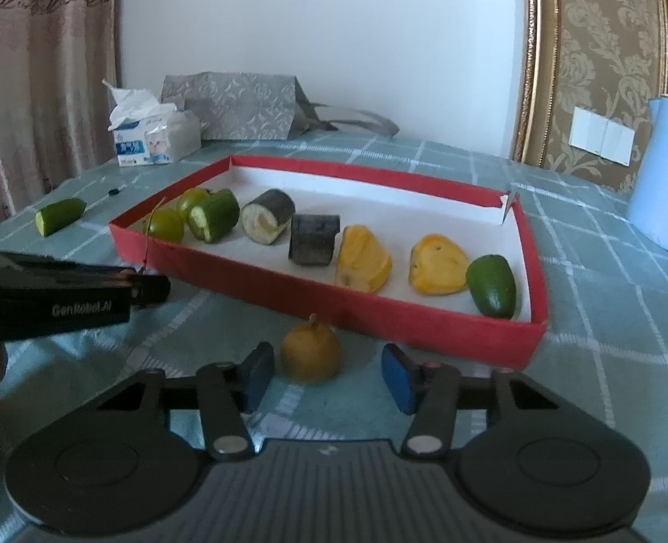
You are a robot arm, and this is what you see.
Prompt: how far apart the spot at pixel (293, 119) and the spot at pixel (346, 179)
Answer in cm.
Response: About 25.7 centimetres

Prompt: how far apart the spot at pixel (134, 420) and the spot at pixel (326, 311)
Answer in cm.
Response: About 12.9 centimetres

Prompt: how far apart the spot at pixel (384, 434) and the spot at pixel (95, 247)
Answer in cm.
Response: About 29.5 centimetres

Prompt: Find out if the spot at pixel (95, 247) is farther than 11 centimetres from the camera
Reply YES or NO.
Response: YES

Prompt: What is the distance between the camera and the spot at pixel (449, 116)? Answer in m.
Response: About 0.677 metres

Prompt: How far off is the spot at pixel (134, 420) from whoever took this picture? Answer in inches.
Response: About 2.2 inches

